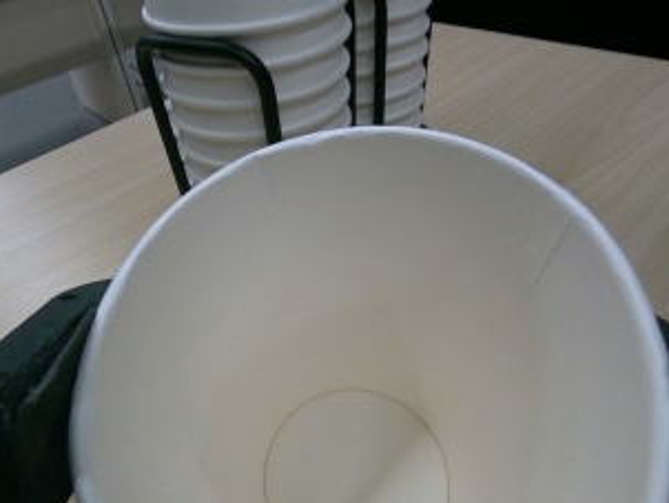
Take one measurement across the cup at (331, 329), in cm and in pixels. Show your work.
Physical size ≈ 7.8 cm
Edges: (94, 329), (659, 329)
Size in the image = 659 - 94 = 565 px
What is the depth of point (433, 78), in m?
0.408
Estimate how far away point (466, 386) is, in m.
0.102
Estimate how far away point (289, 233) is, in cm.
9.5
